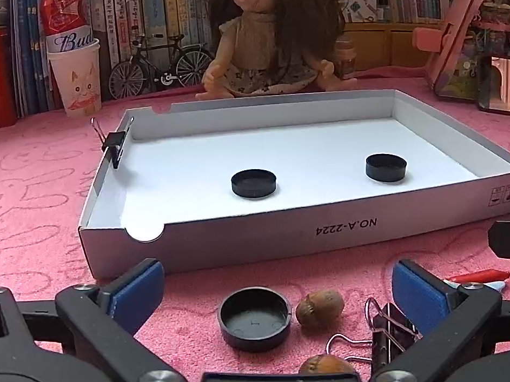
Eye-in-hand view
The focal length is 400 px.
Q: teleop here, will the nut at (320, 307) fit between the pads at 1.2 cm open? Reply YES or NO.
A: NO
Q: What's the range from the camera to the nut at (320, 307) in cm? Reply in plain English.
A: The depth is 17.6 cm.
